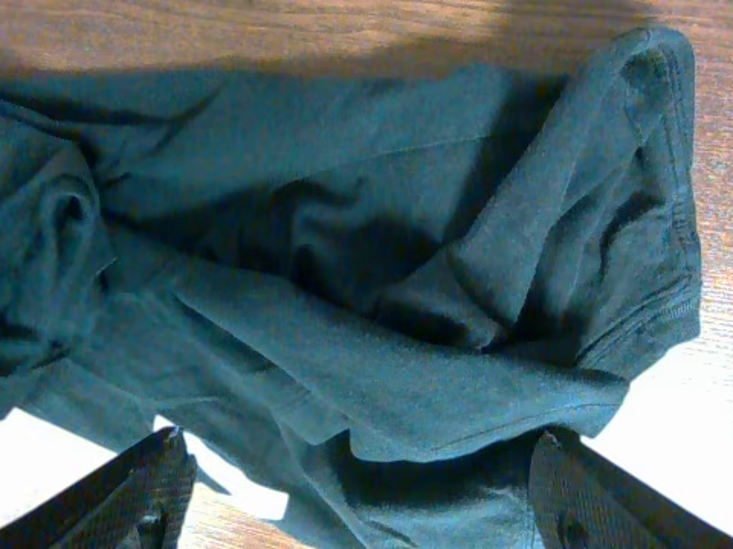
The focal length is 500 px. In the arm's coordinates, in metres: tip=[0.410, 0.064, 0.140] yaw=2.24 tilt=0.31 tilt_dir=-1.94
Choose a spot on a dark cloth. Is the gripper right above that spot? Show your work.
Dark cloth: at (359, 272)
Going straight down, the gripper lands at: (402, 325)
Gap right in the image: about -0.020 m
Gap up in the image: about 0.017 m
Image right, in the arm's axes = (cos(yaw), sin(yaw)) = (cos(2.24), sin(2.24)) = (-0.620, 0.784)
Image up, in the arm's axes = (-sin(yaw), cos(yaw)) = (-0.784, -0.620)
Move = gap right * image right + gap up * image up = -0.020 * (-0.620, 0.784) + 0.017 * (-0.784, -0.620) = (-0.001, -0.026) m
Target = tip + move = (0.410, 0.064) + (-0.001, -0.026) = (0.409, 0.038) m
Distance to move = sqrt((-0.001)^2 + (-0.026)^2) = 0.026 m
Lined up (within 0.02 m)? 0.026 >= 0.02, so no
